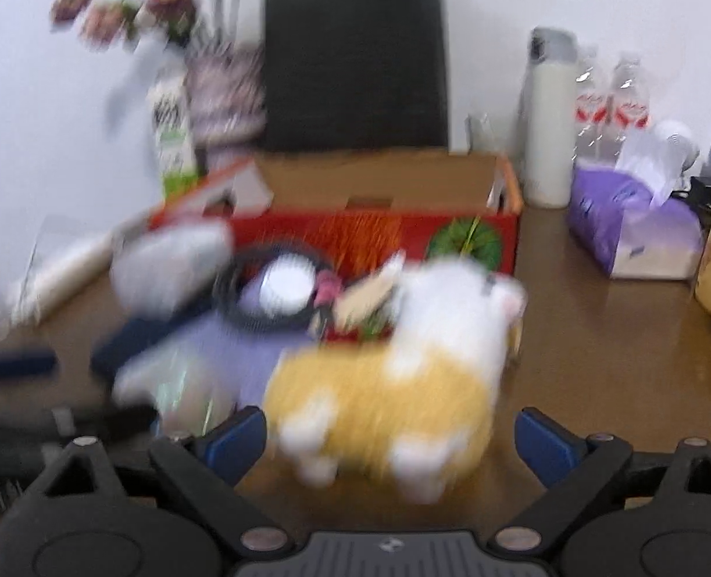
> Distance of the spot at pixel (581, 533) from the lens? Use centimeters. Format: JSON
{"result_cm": 5.0}
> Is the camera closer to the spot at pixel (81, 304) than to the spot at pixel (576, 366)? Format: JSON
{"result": false}
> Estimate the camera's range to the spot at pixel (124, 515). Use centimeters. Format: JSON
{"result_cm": 5.6}
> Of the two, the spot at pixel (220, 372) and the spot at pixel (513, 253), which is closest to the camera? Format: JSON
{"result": "spot at pixel (220, 372)"}
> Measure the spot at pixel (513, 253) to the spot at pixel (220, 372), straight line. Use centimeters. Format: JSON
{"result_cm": 21.0}
